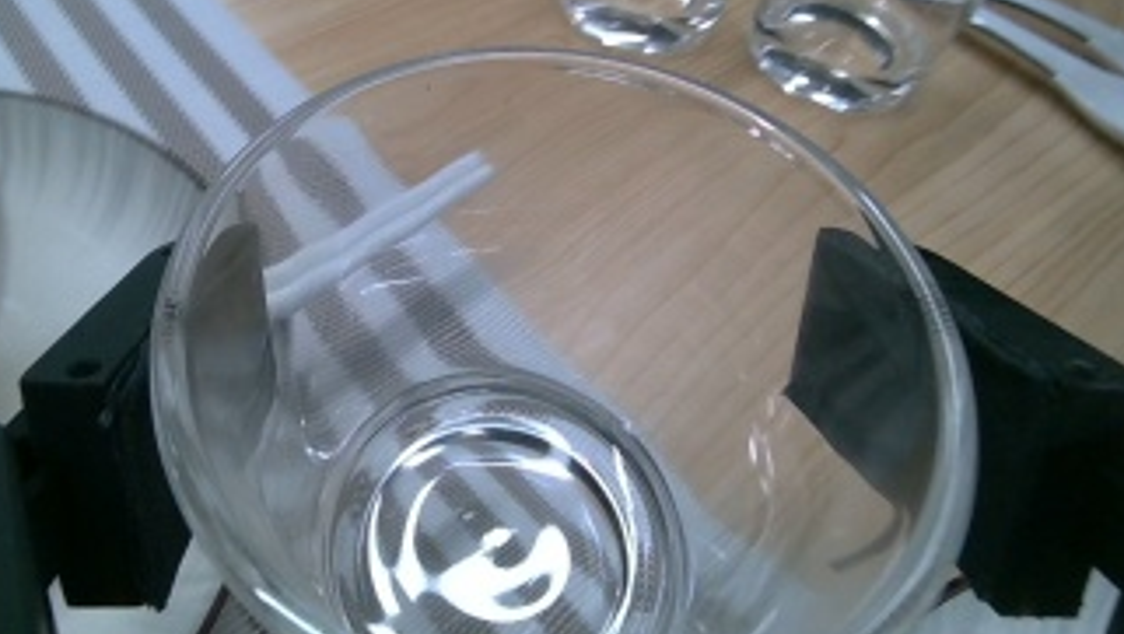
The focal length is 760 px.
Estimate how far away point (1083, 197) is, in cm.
26.0
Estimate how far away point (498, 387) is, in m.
0.139
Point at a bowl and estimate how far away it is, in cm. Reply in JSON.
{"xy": [562, 387], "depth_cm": 13.8}
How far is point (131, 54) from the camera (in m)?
0.255
